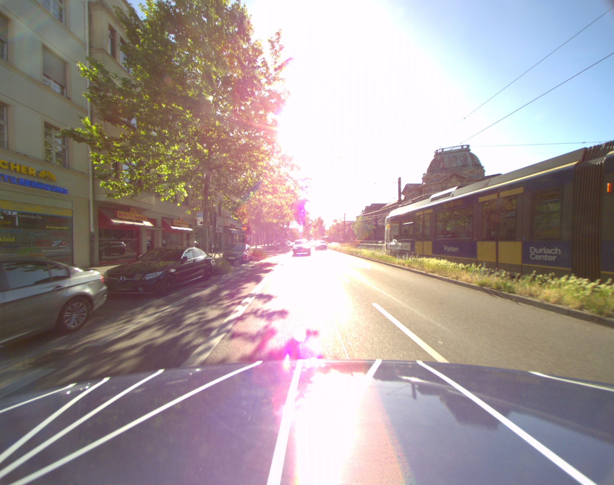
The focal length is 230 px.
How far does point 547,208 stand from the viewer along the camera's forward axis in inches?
227

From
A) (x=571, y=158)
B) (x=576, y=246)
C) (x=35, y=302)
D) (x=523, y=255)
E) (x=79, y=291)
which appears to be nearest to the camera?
(x=35, y=302)

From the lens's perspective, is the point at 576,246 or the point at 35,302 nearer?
the point at 35,302

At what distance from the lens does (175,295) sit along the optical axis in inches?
294

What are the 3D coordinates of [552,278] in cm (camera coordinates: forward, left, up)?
(513, -527, -78)

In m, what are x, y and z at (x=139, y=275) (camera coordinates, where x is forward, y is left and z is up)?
(6.49, 4.81, -0.95)

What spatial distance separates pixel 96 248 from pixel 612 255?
19.1 m

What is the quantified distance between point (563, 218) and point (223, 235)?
107 ft

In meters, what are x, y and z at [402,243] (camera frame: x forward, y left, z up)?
(13.67, -5.55, -0.04)

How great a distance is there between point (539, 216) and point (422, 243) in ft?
18.1

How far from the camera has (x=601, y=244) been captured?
468 cm

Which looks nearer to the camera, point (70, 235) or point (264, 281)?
point (264, 281)

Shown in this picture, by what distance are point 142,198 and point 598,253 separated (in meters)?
19.9

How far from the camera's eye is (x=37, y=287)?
393cm

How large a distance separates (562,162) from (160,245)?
71.4 feet

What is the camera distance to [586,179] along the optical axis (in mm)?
4974

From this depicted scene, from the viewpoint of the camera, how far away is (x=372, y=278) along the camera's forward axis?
9.25m

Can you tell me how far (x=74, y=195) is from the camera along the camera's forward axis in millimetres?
11226

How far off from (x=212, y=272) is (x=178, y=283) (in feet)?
8.56

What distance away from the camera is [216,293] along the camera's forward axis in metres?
7.74

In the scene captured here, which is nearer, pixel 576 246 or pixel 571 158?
pixel 576 246

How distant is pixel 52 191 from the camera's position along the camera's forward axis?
10194 mm

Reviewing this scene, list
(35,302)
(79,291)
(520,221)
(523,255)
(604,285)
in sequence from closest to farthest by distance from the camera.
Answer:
(35,302) → (79,291) → (604,285) → (523,255) → (520,221)
